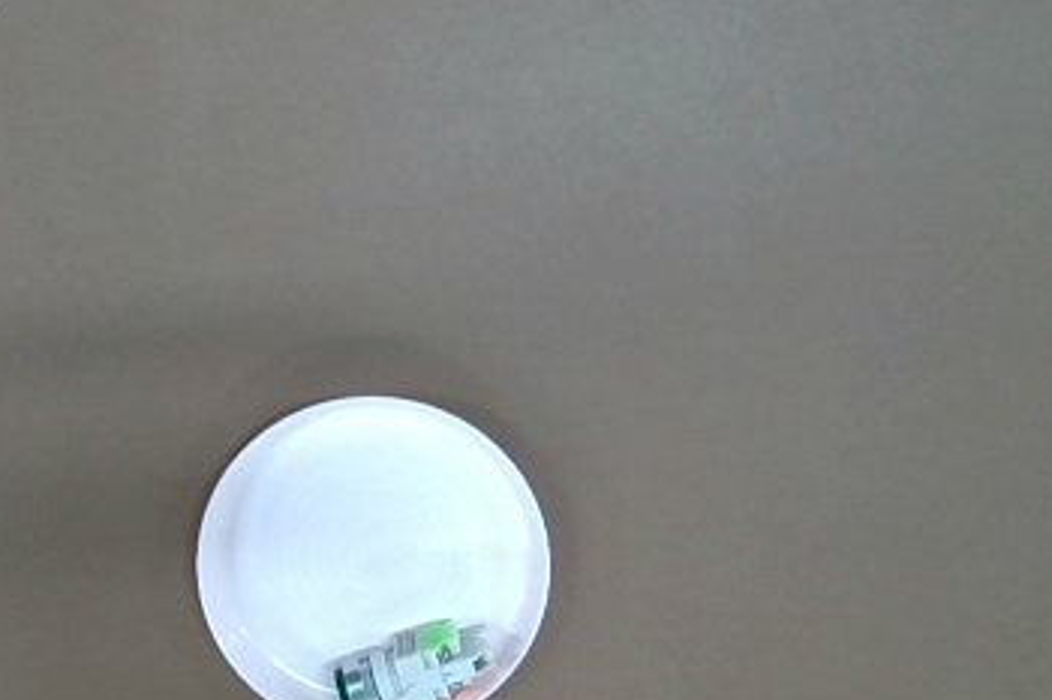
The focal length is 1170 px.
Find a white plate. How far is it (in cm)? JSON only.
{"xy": [374, 518], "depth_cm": 61.8}
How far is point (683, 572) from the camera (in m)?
0.623
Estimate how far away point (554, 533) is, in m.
0.622
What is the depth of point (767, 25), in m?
0.581
